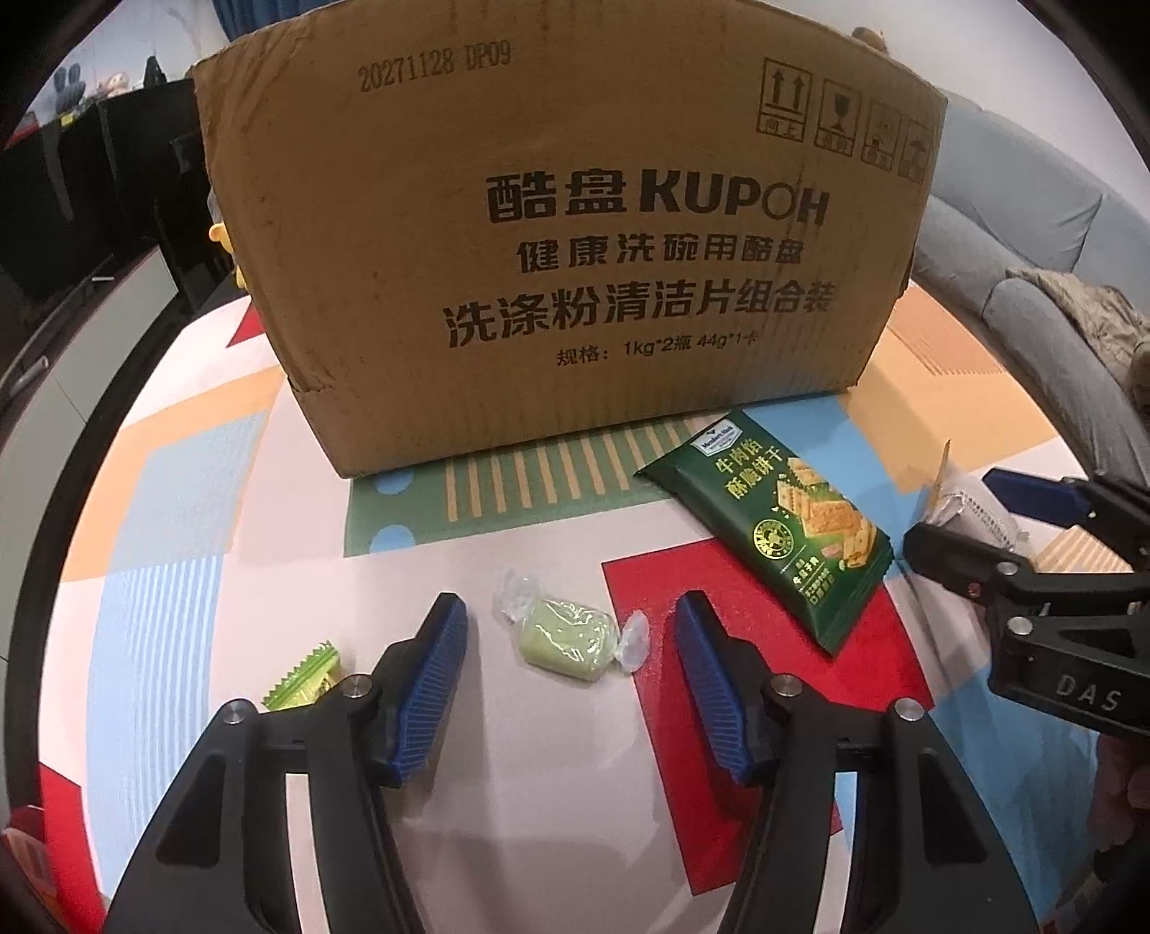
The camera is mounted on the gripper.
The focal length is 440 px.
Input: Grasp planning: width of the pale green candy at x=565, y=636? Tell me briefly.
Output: The real-world width of the pale green candy at x=565, y=636 is close to 1.0 inches.
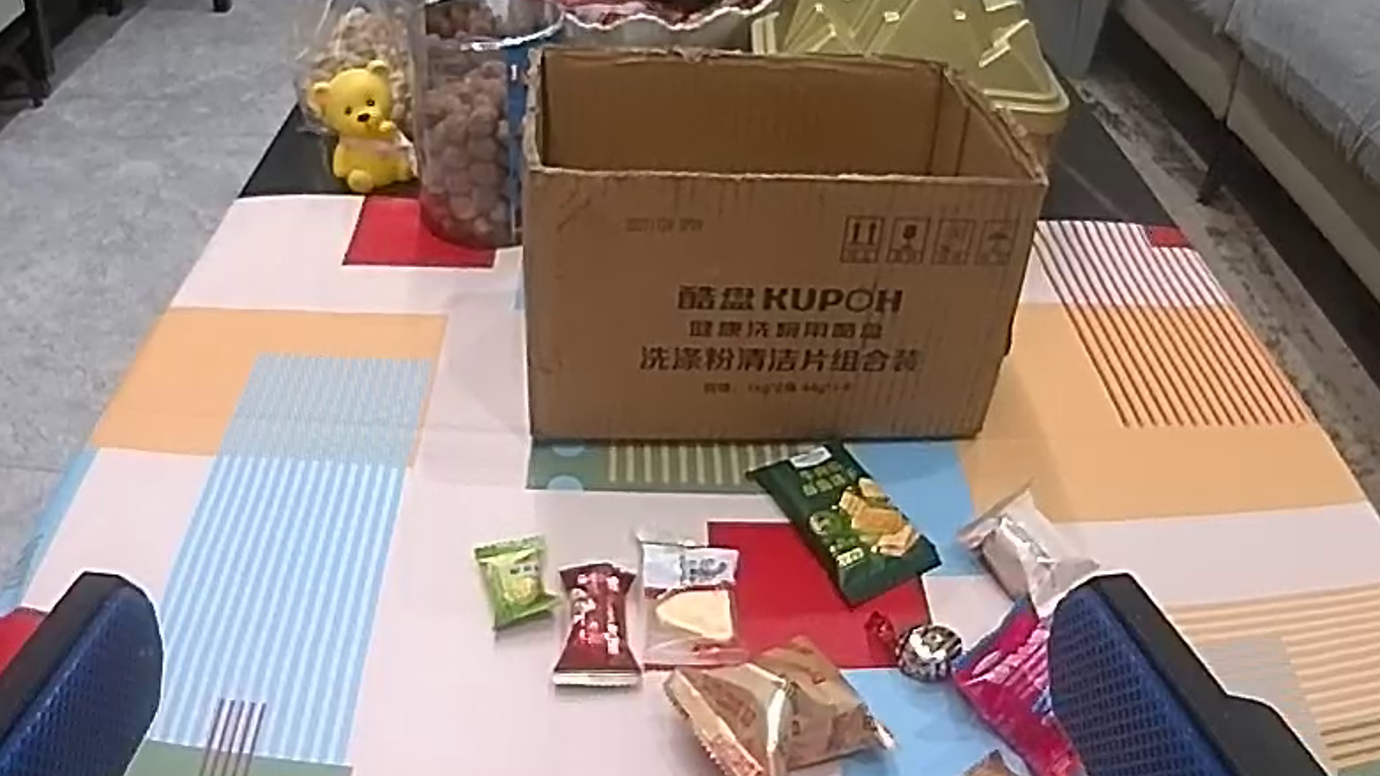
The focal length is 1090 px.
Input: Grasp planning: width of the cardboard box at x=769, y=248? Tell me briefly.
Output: The real-world width of the cardboard box at x=769, y=248 is close to 9.0 inches.
